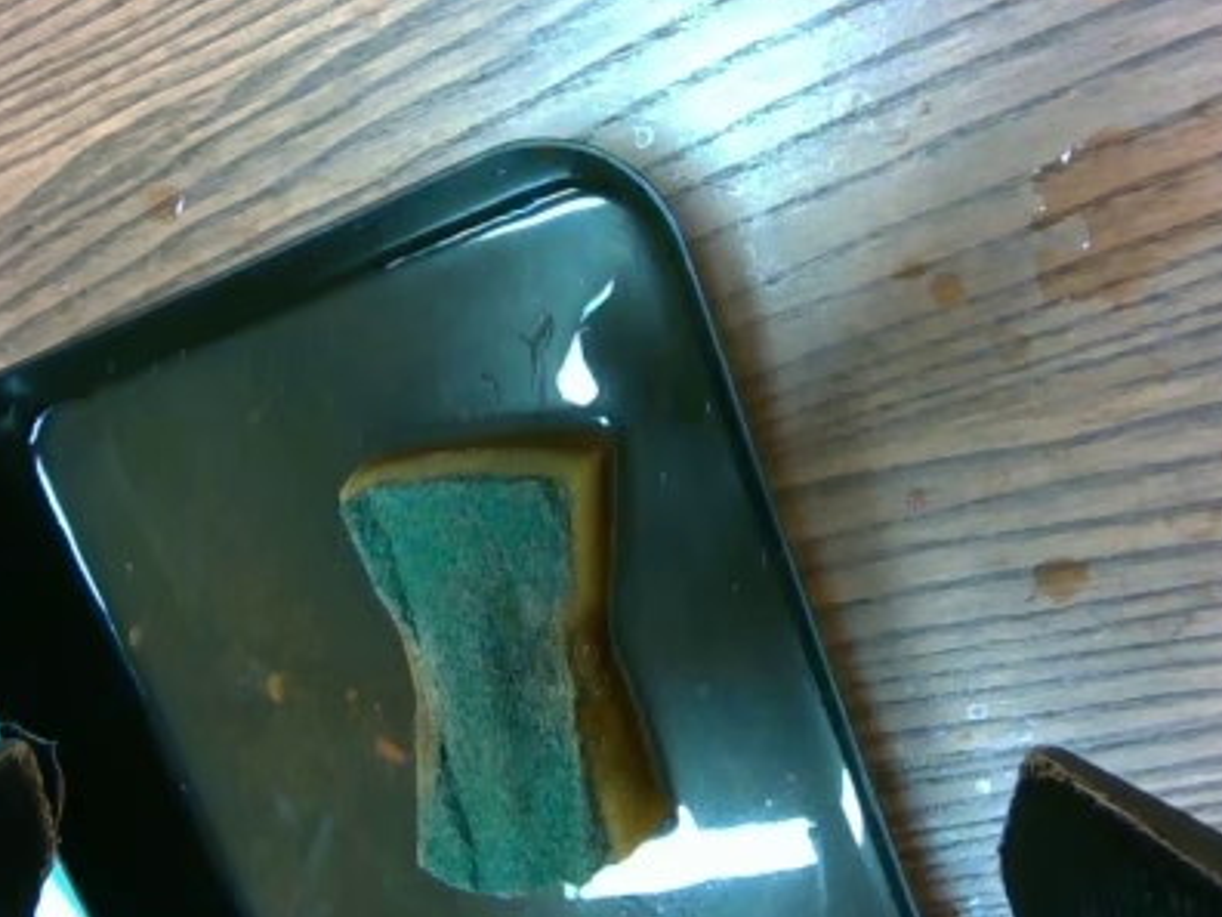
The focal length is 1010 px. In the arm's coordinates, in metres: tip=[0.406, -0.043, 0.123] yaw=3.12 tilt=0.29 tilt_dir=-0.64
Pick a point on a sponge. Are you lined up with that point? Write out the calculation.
Sponge: pixel (479, 523)
Spot straight below the gripper: (666, 449)
Error right in the picture ≈ -0.034 m
Error up in the picture ≈ -0.011 m
Picture right, in the arm's axes = (cos(yaw), sin(yaw)) = (cos(3.12), sin(3.12)) = (-1.000, 0.022)
Picture up, in the arm's axes = (-sin(yaw), cos(yaw)) = (-0.022, -1.000)
Move = error right × picture right + error up × picture up = -0.034 × (-1.000, 0.022) + (-0.011) × (-0.022, -1.000) = (0.034, 0.010) m
Target = tip + move = (0.406, -0.043) + (0.034, 0.010) = (0.440, -0.033) m
Length of the move = √(0.034² + 0.010²) = 0.035 m
Lined up (within 0.02 m)? 0.035 ≥ 0.02, so no
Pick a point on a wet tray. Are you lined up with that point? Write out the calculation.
Wet tray: pixel (115, 483)
Spot straight below the gripper: (666, 449)
Error right in the picture ≈ -0.137 m
Error up in the picture ≈ -0.019 m
Picture right, in the arm's axes = (cos(yaw), sin(yaw)) = (cos(3.12), sin(3.12)) = (-1.000, 0.022)
Picture up, in the arm's axes = (-sin(yaw), cos(yaw)) = (-0.022, -1.000)
Move = error right × picture right + error up × picture up = -0.137 × (-1.000, 0.022) + (-0.019) × (-0.022, -1.000) = (0.137, 0.016) m
Target = tip + move = (0.406, -0.043) + (0.137, 0.016) = (0.543, -0.027) m
Length of the move = √(0.137² + 0.016²) = 0.138 m
Lined up (within 0.02 m)? 0.138 ≥ 0.02, so no
